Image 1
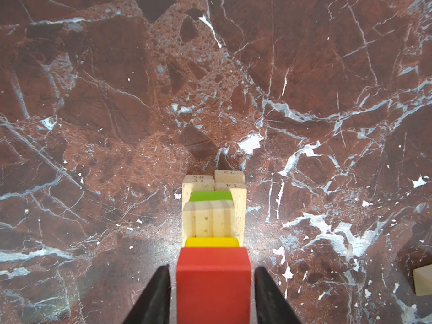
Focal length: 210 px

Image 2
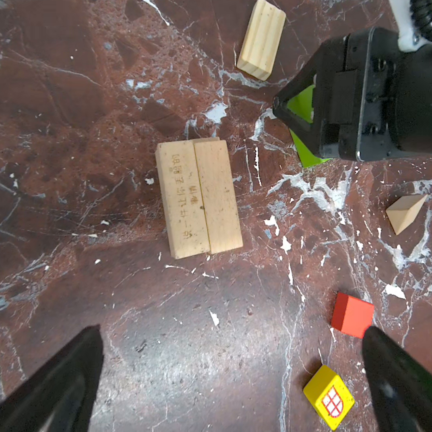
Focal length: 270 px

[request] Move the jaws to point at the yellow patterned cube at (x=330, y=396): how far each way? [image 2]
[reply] Adjust 3.1 inches right and 6.0 inches down.
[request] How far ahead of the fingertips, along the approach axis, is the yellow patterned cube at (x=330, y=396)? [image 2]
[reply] 2.5 inches from the fingertips.
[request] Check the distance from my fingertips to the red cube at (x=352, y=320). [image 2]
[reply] Looks like 7.4 inches.
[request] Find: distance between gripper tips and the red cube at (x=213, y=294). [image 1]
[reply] I estimate 0.4 inches.
